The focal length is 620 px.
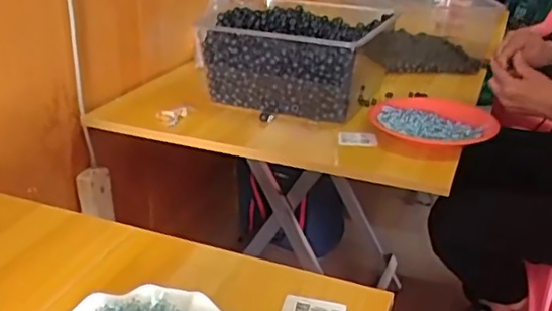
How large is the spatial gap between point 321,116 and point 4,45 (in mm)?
493

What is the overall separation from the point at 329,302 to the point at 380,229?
1053 millimetres

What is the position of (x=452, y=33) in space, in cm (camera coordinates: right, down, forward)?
(52.9, -36.5, 184.1)

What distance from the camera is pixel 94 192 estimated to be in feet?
3.479

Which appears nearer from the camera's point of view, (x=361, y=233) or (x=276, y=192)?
(x=276, y=192)

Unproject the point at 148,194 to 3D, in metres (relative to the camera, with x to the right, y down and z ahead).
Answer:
(-0.304, 0.092, 1.480)

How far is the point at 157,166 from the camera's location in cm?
144.2

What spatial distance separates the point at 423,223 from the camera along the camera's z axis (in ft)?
5.213

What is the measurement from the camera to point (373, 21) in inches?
46.85

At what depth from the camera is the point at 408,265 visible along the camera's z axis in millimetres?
1669

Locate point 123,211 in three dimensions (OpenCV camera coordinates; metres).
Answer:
(-0.368, 0.134, 1.496)

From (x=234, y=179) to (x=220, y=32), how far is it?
0.530 metres

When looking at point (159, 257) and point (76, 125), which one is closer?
point (159, 257)

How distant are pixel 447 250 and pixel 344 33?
42.9 centimetres

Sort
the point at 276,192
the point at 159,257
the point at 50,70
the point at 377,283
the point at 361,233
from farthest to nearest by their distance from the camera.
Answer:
the point at 361,233, the point at 377,283, the point at 276,192, the point at 50,70, the point at 159,257

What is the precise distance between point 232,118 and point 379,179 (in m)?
0.280

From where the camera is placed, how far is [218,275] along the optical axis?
0.667m

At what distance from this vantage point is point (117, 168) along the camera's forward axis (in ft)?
4.711

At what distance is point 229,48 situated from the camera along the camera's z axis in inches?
40.30

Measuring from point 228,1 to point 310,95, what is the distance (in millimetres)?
505

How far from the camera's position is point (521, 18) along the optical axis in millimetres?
2707

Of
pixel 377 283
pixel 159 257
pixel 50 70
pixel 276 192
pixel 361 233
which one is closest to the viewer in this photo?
pixel 159 257
